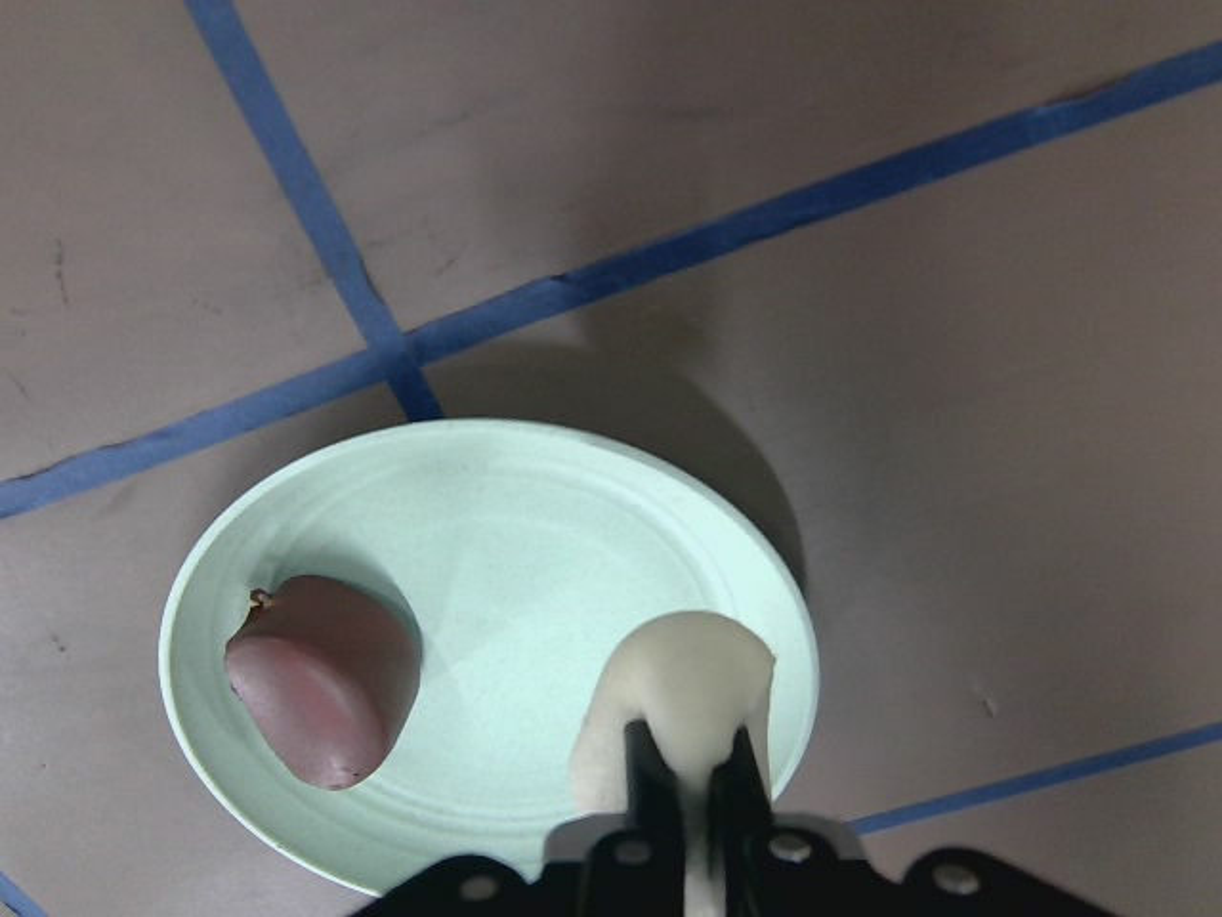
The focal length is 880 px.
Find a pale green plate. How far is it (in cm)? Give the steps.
Pixel: (527, 539)
Edge pixels: (181, 746), (768, 545)
Span in the image = √((768 − 181)² + (746 − 545)²) = 620 px
Real span ≈ 18.9 cm
Distance = focal length × real span / span in the image = 880 × 18.9 / 620 = 26.8 cm
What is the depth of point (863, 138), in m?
0.217
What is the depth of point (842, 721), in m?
0.311
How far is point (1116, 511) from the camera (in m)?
0.271
